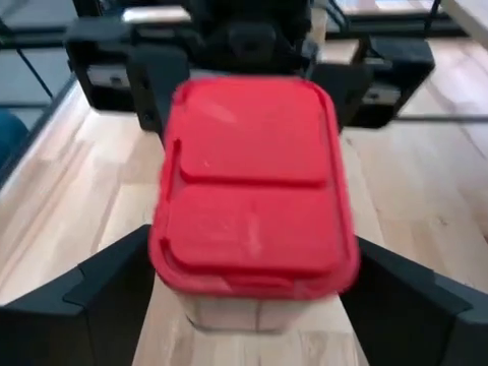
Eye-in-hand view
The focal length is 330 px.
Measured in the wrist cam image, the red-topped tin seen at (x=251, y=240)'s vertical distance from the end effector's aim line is 19 mm up.
